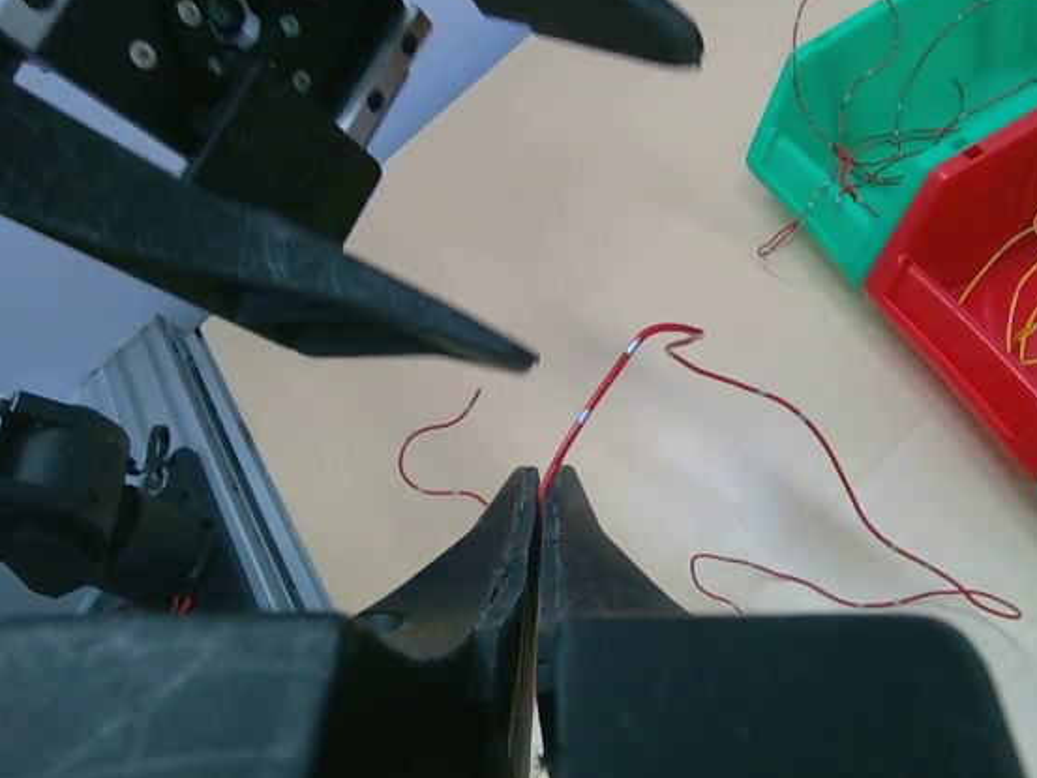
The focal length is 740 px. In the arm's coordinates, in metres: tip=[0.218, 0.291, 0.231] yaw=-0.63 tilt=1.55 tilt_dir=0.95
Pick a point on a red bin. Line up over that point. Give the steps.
Red bin: pixel (987, 195)
Spot straight below the gripper: (764, 727)
Gap right in the image ≈ 0.144 m
Gap up in the image ≈ 0.185 m
Image right, in the arm's axes = (cos(yaw), sin(yaw)) = (cos(-0.63), sin(-0.63)) = (0.808, -0.589)
Image up, in the arm's axes = (-sin(yaw), cos(yaw)) = (0.589, 0.808)
Move = gap right × image right + gap up × image up = 0.144 × (0.808, -0.589) + 0.185 × (0.589, 0.808) = (0.225, 0.065) m
Target = tip + move = (0.218, 0.291) + (0.225, 0.065) = (0.443, 0.356) m
Distance to move = √(0.225² + 0.065²) = 0.234 m
Already lined up (within 0.02 m)? 0.234 ≥ 0.02, so no
